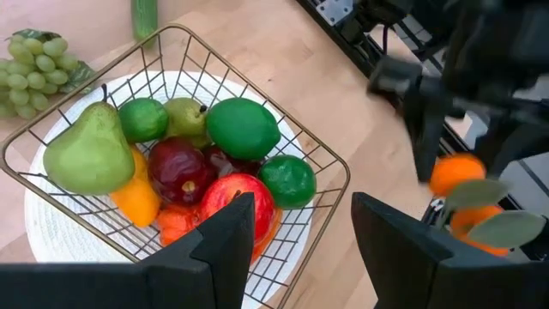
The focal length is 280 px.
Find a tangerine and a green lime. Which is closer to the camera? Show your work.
Tangerine: at (458, 168), depth ~ 22.6 cm
Green lime: at (286, 174), depth ~ 32.7 cm
Compare the depths: 22.6 < 32.7
Closer to the camera: tangerine
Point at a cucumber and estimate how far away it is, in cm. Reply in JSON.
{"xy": [143, 20], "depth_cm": 39.8}
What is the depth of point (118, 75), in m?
0.397
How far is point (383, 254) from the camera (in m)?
0.079
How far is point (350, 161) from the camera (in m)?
0.506
